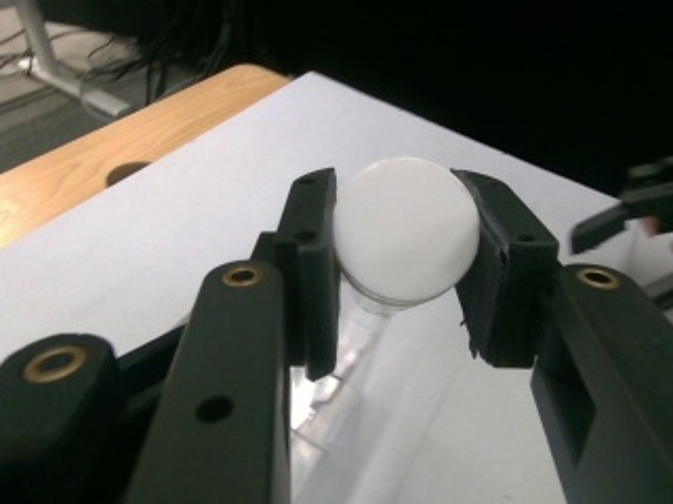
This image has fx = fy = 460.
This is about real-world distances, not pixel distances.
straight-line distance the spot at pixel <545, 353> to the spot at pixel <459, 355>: 23 cm
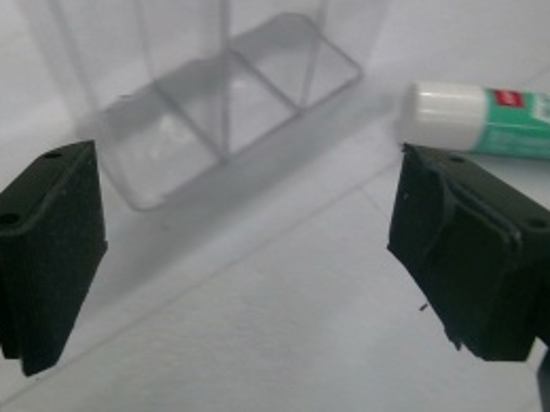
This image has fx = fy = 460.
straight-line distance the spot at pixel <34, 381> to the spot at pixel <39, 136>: 10 cm
